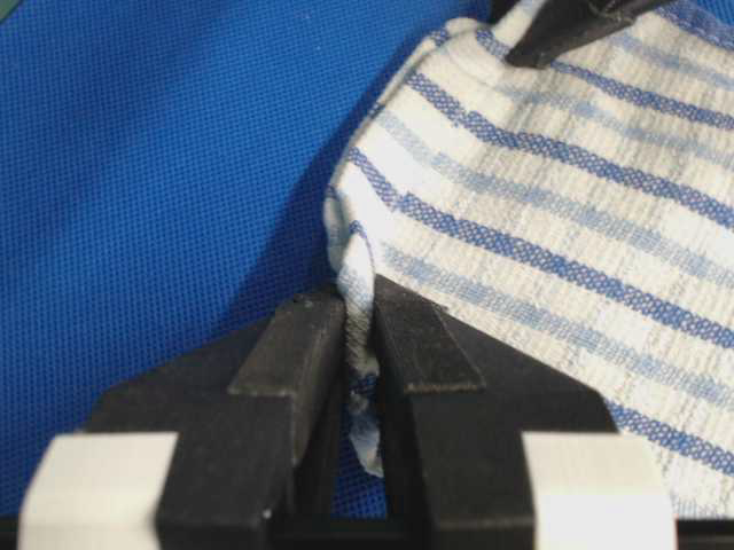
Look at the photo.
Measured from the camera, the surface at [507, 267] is 0.156 m away.
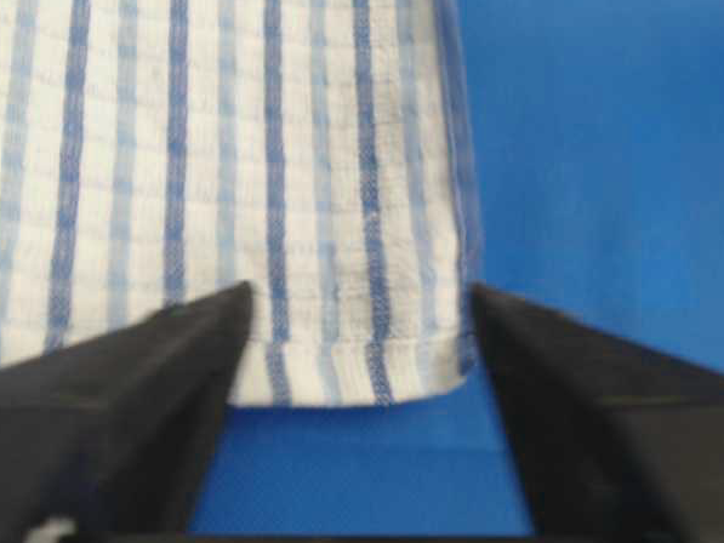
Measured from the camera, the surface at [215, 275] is 0.202 m away.
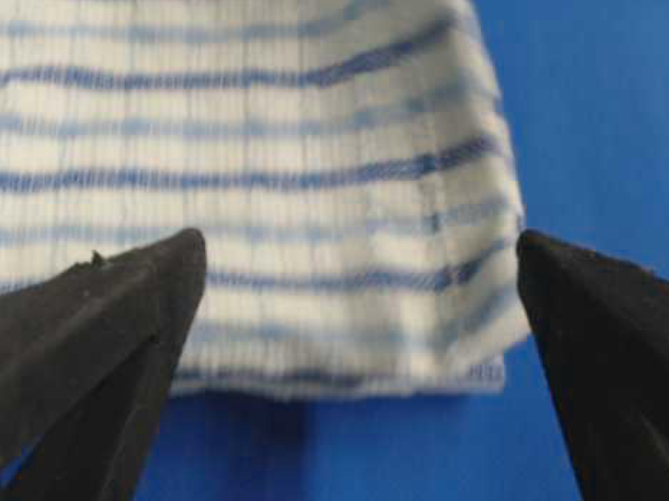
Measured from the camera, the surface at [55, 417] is 0.106 m away.
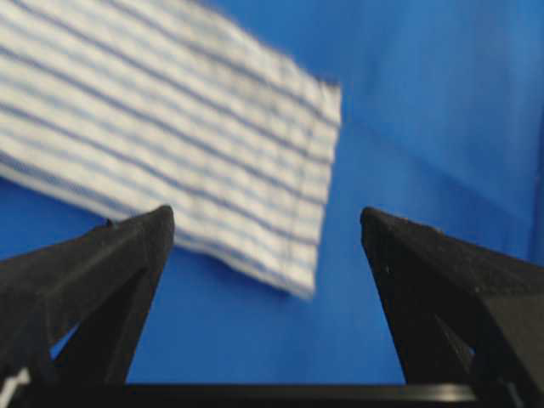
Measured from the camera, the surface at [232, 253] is 0.274 m away.
